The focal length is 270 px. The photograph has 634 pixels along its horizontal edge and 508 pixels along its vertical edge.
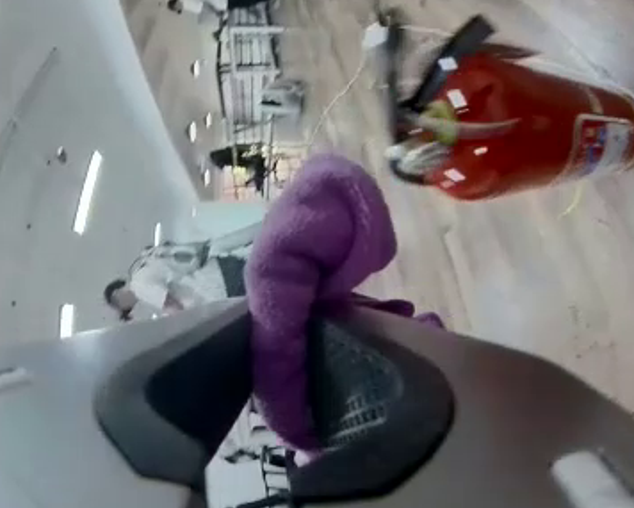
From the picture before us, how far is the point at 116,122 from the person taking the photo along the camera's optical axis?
3.571 m

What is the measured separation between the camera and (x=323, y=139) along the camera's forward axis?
1869mm

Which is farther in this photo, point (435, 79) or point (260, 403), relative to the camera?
point (435, 79)

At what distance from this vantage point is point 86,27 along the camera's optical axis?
6.131 feet

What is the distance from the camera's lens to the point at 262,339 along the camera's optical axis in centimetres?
10.0

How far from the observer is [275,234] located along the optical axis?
0.094 meters

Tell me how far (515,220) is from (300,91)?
2207mm

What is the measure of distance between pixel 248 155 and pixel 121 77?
2.447 m

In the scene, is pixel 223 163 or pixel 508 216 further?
pixel 223 163

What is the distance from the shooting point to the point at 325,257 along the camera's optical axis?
0.101 meters

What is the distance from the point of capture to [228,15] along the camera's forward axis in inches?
102.87

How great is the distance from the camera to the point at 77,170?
10.382 feet

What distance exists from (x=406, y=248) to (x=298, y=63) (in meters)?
2.288

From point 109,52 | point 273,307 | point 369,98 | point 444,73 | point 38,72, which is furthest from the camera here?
point 109,52

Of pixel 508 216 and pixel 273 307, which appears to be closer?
pixel 273 307

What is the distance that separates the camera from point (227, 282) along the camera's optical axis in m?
1.557

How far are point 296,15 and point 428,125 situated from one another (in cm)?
287.3

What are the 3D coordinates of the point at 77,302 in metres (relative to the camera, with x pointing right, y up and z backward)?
(-3.751, -1.055, -3.511)

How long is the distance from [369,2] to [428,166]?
117.8 cm

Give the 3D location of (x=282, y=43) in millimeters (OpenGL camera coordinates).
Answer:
(-427, 2866, -2917)

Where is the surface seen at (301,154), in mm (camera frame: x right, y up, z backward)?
(-146, 1027, -2656)

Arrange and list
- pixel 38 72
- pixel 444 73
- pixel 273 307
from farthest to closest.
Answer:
1. pixel 38 72
2. pixel 444 73
3. pixel 273 307

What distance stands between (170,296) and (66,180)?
3.593 m
